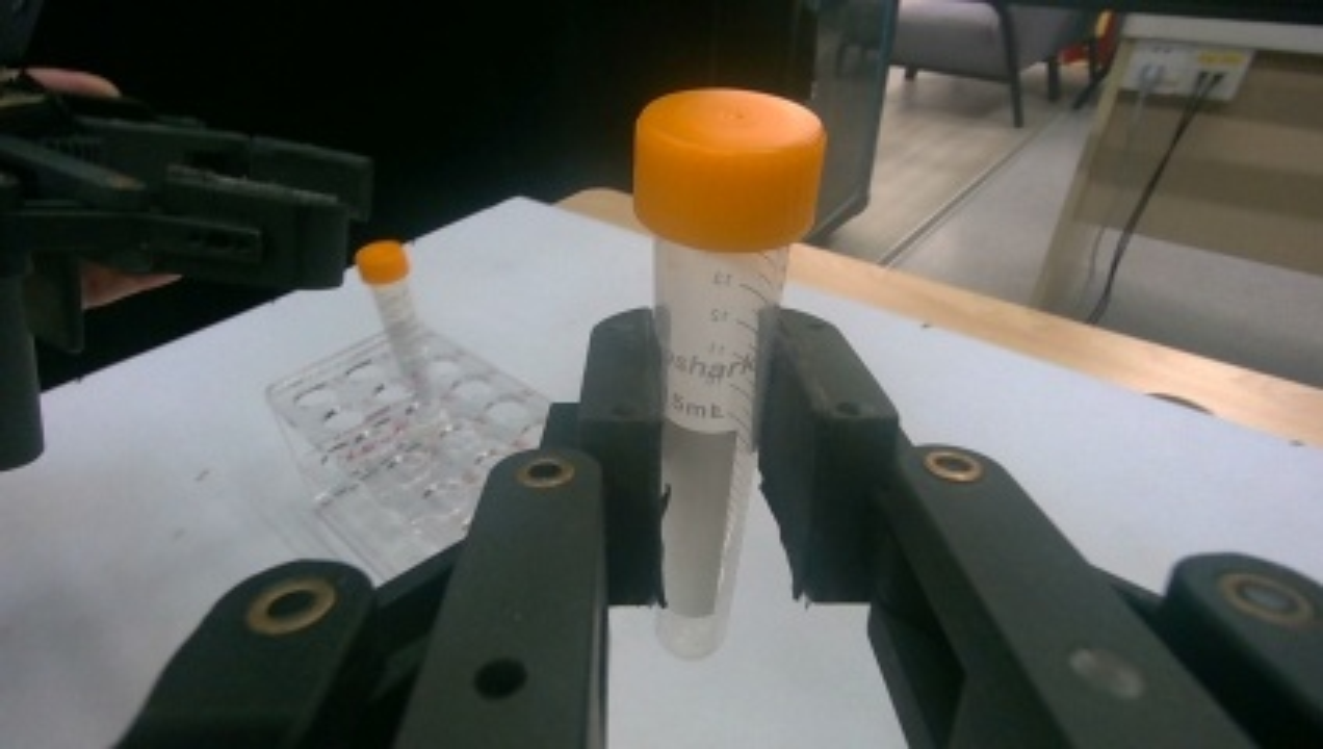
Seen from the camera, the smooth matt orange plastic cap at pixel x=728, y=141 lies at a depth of 6.3 centimetres.
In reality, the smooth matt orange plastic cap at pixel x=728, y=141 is 1.8 centimetres wide.
